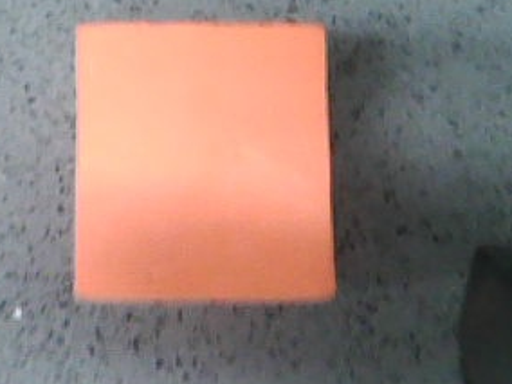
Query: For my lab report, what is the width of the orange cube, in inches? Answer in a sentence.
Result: I'd say 2.3 inches.
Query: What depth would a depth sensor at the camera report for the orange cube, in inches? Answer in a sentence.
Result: It's roughly 8.1 inches from the lens.
